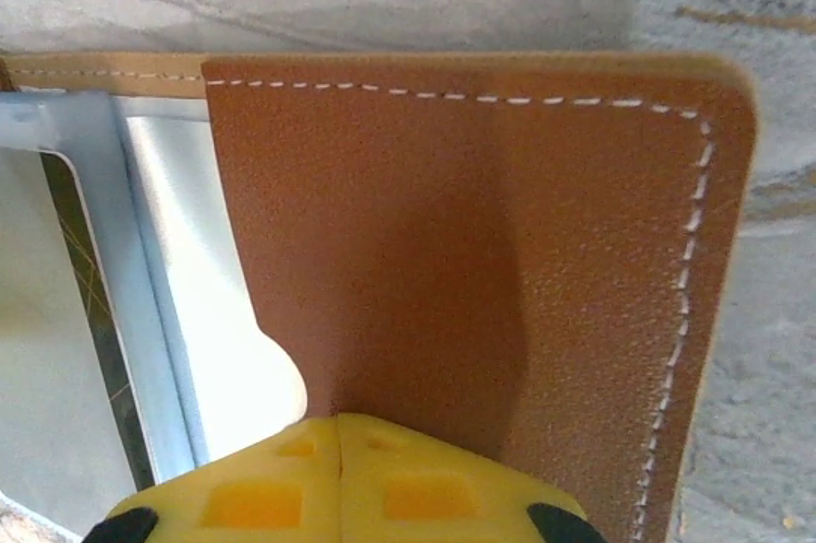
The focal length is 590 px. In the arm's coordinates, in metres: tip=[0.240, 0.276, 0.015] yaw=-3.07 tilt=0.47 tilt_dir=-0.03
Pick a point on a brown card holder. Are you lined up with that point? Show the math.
Brown card holder: at (482, 238)
Spot straight below the gripper: (352, 427)
Offset right in the picture ≈ 0.020 m
Offset up in the picture ≈ 0.042 m
Picture right, in the arm's axes = (cos(yaw), sin(yaw)) = (cos(-3.07), sin(-3.07)) = (-0.997, -0.072)
Picture up, in the arm's axes = (-sin(yaw), cos(yaw)) = (0.072, -0.997)
Move = offset right * picture right + offset up * picture up = 0.020 * (-0.997, -0.072) + 0.042 * (0.072, -0.997) = (-0.017, -0.043) m
Target = tip + move = (0.240, 0.276) + (-0.017, -0.043) = (0.223, 0.233) m
Length of the move = sqrt((-0.017)^2 + (-0.043)^2) = 0.046 m
Lined up (within 0.02 m)? 0.046 >= 0.02, so no
